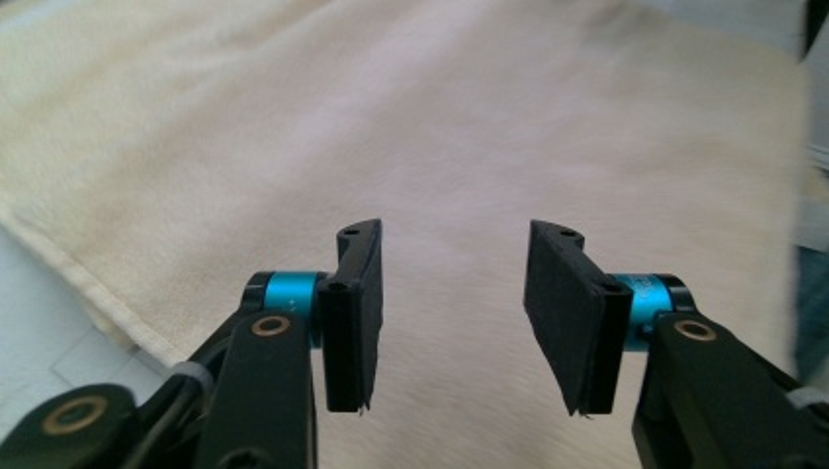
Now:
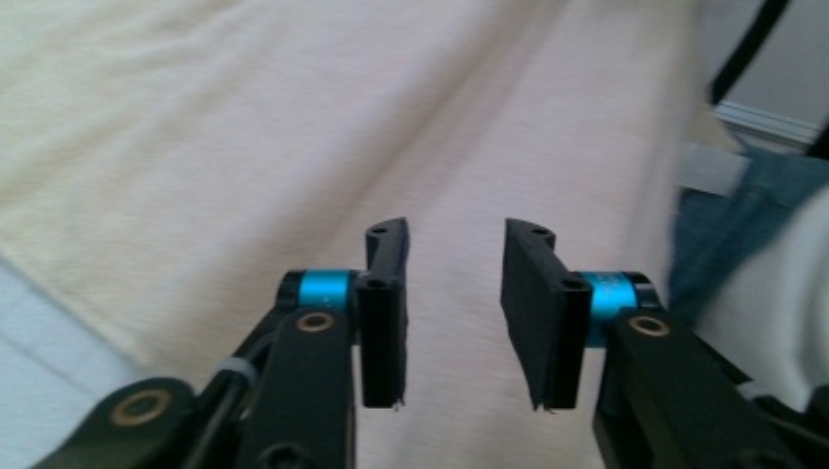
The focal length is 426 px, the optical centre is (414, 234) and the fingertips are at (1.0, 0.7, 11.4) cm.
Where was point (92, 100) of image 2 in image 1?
[155, 115]
